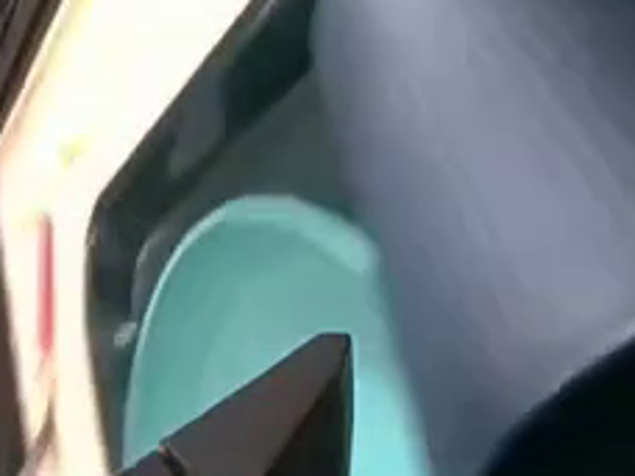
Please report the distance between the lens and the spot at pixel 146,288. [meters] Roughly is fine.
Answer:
0.44 m.
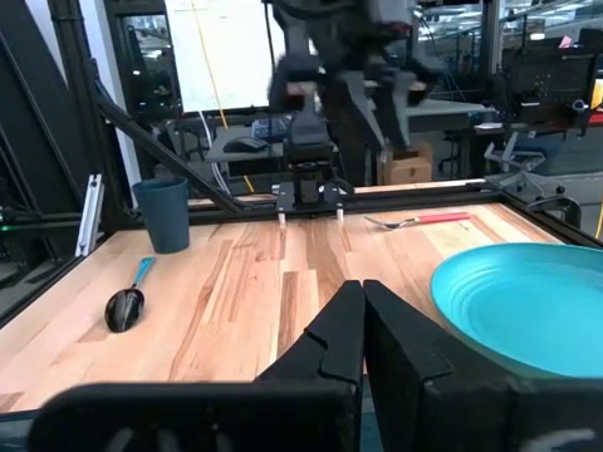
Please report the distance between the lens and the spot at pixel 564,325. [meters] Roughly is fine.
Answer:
0.39 m.
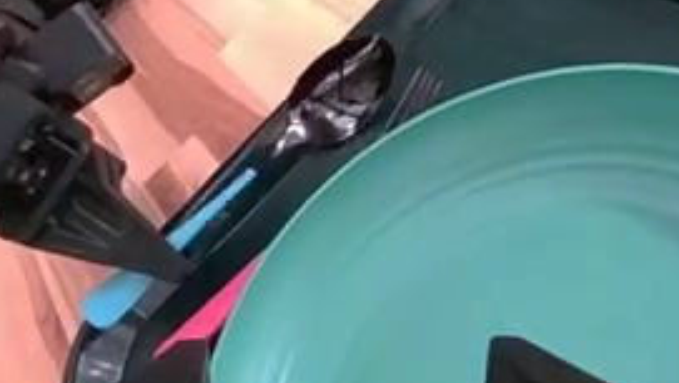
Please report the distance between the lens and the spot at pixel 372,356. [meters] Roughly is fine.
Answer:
0.33 m.
